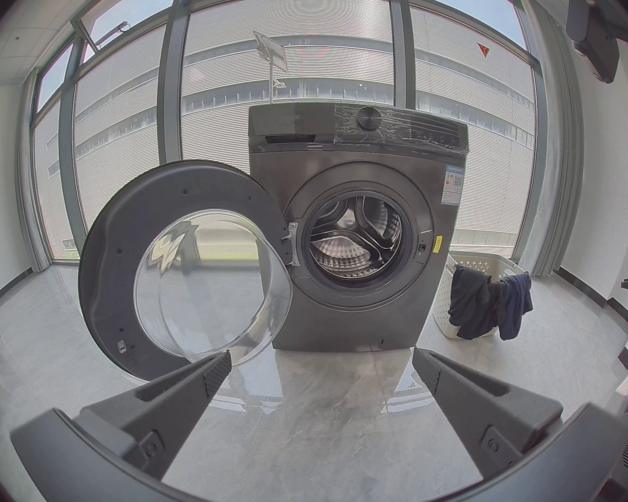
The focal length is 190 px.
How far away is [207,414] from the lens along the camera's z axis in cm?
45.8

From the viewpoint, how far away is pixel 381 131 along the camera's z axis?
1.331ft

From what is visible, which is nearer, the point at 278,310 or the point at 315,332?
the point at 278,310

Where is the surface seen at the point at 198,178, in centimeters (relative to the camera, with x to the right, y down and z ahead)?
(-18.3, -11.5, 27.0)

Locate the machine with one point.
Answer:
[359, 224]

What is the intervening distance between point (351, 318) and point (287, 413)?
14.94 inches

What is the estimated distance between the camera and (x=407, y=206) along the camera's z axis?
491 millimetres

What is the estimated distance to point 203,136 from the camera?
1071 millimetres

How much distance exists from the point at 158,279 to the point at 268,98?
48.47 inches

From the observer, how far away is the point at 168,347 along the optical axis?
0.841 ft

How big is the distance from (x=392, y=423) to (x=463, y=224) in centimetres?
149.7

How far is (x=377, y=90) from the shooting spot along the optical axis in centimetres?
95.0

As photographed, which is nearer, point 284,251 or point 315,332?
point 284,251

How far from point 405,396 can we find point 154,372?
28.15 inches

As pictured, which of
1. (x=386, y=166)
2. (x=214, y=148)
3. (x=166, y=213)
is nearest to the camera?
(x=166, y=213)

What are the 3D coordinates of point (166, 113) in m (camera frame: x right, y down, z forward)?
(-0.921, -0.865, 0.878)

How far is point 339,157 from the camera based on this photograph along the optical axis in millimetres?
442

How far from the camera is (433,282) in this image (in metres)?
0.570
